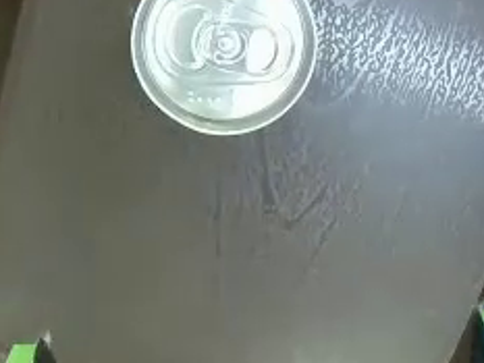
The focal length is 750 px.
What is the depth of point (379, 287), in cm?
35.6
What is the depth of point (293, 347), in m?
0.362
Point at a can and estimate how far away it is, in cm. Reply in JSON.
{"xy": [225, 23], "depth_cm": 20.7}
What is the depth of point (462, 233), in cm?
35.1
